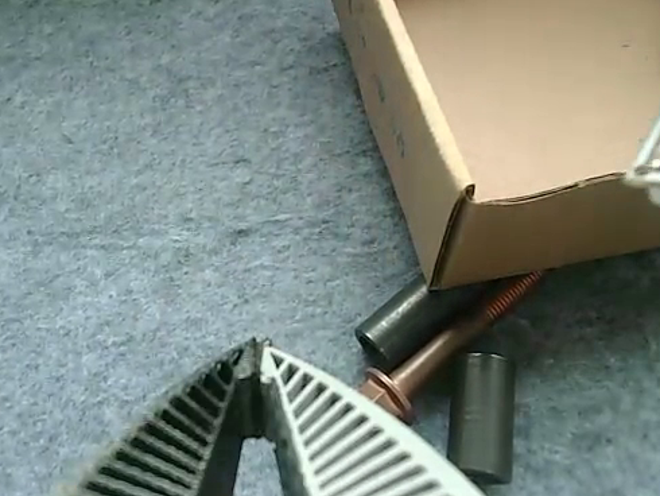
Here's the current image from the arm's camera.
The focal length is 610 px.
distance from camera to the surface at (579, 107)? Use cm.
The camera is 23.5 cm from the surface at (579, 107).

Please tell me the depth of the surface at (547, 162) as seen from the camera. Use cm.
It's roughly 22.5 cm from the lens.

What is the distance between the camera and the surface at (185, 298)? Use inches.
That's 8.6 in.

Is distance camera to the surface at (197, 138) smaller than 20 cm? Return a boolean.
False

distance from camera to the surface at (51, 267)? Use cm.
Around 23.4 cm.

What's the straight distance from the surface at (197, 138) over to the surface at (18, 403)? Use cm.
Just about 12.5 cm.

